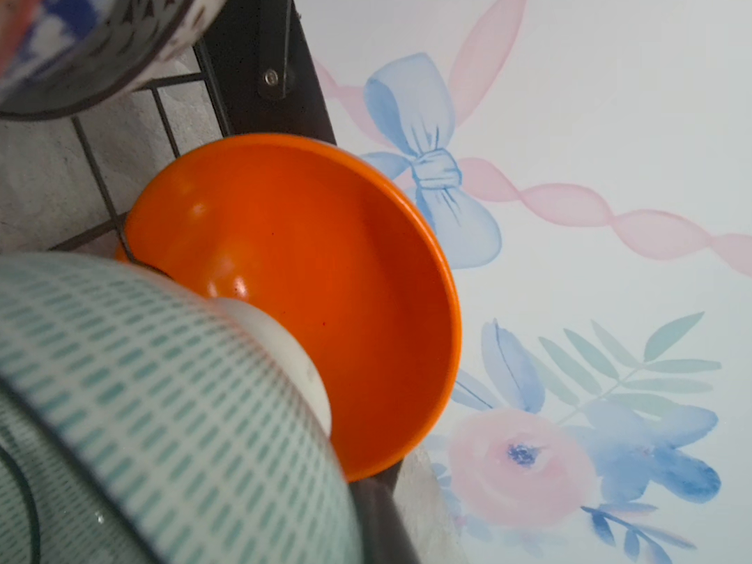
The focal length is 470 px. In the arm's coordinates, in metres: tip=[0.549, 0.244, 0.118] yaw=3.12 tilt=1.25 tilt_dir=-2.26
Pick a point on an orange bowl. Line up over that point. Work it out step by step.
Orange bowl: pixel (271, 222)
Going straight down, the gripper lands at: (31, 489)
Error right in the picture ≈ 0.016 m
Error up in the picture ≈ 0.071 m
Picture right, in the arm's axes = (cos(yaw), sin(yaw)) = (cos(3.12), sin(3.12)) = (-1.000, 0.022)
Picture up, in the arm's axes = (-sin(yaw), cos(yaw)) = (-0.022, -1.000)
Move = error right × picture right + error up × picture up = 0.016 × (-1.000, 0.022) + 0.071 × (-0.022, -1.000) = (-0.018, -0.071) m
New position = tip + move = (0.549, 0.244) + (-0.018, -0.071) = (0.531, 0.173) m
Length of the move = √((-0.018)² + (-0.071)²) = 0.073 m
Already lined up (within 0.02 m)? 0.073 ≥ 0.02, so no
